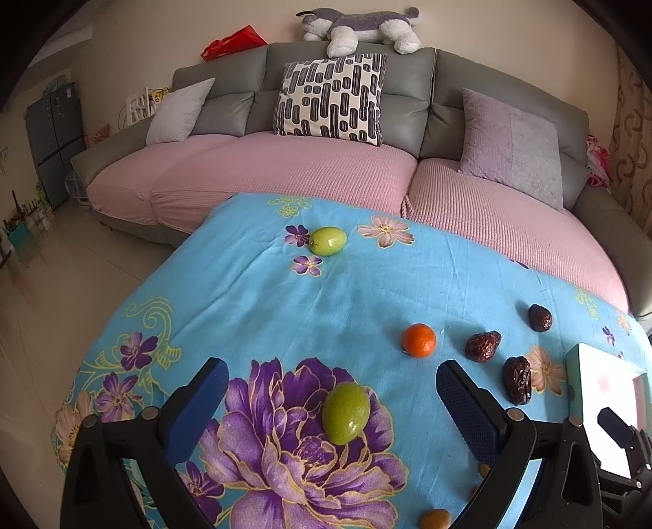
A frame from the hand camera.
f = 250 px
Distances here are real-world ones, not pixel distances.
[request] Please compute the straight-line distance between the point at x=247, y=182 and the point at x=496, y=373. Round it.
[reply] 0.60 meters.
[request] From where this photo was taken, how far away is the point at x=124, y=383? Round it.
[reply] 0.18 meters.
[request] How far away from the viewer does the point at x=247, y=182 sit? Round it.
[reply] 0.53 meters.
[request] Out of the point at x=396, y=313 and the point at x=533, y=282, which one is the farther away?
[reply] The point at x=533, y=282.
